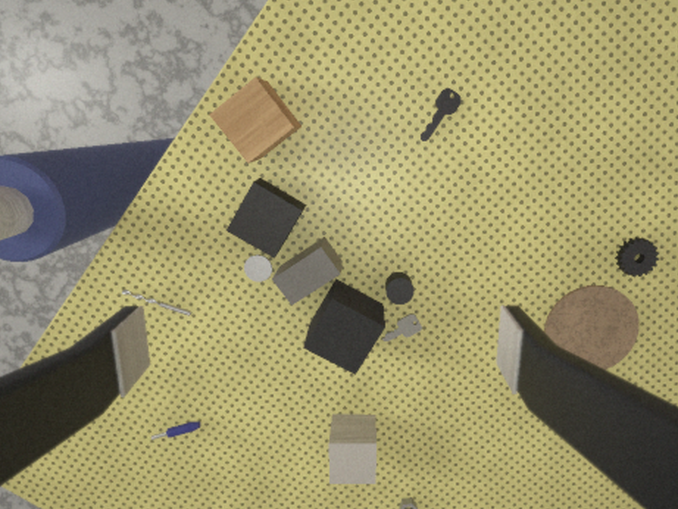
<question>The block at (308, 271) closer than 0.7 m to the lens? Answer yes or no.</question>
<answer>yes</answer>
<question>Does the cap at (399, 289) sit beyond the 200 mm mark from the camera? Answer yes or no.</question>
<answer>yes</answer>
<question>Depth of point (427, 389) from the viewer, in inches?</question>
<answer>About 18.1 in.</answer>
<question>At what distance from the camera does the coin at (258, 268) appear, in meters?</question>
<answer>That's 0.432 m.</answer>
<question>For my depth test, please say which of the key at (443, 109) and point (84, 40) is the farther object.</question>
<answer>My answer is point (84, 40).</answer>
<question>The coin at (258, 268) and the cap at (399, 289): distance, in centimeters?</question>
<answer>They're about 12.7 cm apart.</answer>
